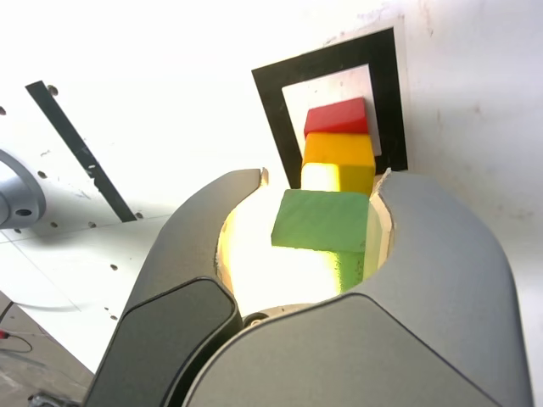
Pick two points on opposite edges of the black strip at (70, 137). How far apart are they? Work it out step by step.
Real size ≈ 14.9 cm
Edges: (32, 83), (130, 221)
Size in the image = √((130 - 32)² + (221 - 83)²) = 169 px
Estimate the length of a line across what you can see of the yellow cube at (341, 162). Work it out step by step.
Real size ≈ 3.9 cm
Edges: (303, 158), (374, 166)
Size in the image = √((374 - 303)² + (166 - 158)²) = 71 px
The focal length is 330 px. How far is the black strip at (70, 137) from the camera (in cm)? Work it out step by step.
Distance from the camera = focal length × real size / size in the image = 330 × 14.9 / 169 = 29.1 cm
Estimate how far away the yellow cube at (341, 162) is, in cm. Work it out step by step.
Distance from the camera = focal length × real size / size in the image = 330 × 3.9 / 71 = 18.1 cm
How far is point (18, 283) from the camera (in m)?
0.463
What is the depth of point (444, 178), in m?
0.261
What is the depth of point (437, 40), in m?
0.206
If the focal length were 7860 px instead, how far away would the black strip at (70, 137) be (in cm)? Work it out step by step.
Distance from the camera = focal length × real size / size in the image = 7860 × 14.9 / 169 = 693.0 cm
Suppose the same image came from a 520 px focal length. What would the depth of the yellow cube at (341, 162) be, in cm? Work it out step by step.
Distance from the camera = focal length × real size / size in the image = 520 × 3.9 / 71 = 28.6 cm
